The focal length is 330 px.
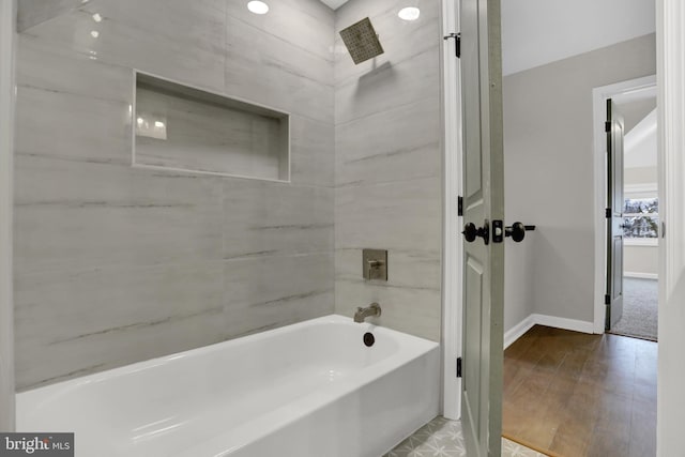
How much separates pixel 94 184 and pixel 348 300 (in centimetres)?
150

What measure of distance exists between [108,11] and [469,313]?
1.95 meters

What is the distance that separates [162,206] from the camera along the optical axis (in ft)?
5.00

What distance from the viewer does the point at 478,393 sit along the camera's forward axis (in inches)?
43.4

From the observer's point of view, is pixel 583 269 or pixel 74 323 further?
pixel 583 269

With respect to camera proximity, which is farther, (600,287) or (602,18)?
(600,287)

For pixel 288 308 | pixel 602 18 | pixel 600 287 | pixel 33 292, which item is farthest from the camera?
pixel 600 287

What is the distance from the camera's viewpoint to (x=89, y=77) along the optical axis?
1331 millimetres

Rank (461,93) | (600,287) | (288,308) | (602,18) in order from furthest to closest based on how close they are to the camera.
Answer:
1. (600,287)
2. (602,18)
3. (288,308)
4. (461,93)

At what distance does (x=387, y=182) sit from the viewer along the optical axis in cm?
198

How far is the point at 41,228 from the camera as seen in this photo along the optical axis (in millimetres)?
1232

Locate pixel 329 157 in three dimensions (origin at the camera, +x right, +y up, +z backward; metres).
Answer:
(-0.09, 0.48, -2.24)

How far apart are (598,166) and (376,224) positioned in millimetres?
2264

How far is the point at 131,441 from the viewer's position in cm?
133

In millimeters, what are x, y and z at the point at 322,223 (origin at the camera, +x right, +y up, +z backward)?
(-132, 36, -2213)

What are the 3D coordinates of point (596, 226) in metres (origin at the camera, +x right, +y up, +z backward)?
(2.23, 0.02, -2.92)

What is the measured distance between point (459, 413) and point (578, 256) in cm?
217

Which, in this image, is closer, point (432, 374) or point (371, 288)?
point (432, 374)

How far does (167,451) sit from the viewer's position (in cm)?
113

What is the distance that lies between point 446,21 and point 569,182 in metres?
2.14

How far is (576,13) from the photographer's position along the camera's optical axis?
242 cm

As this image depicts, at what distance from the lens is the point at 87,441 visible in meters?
1.21

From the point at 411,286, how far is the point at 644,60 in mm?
2761
